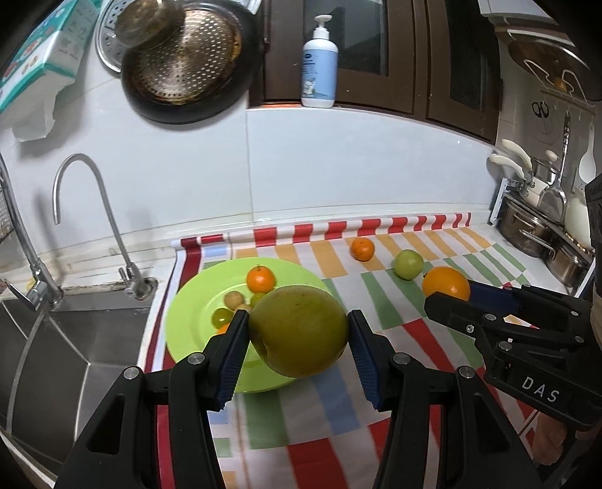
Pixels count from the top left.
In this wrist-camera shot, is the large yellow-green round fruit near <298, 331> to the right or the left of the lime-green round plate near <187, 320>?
right

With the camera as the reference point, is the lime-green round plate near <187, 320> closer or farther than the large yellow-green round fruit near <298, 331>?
farther

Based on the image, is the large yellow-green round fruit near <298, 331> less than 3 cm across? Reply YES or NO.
NO.

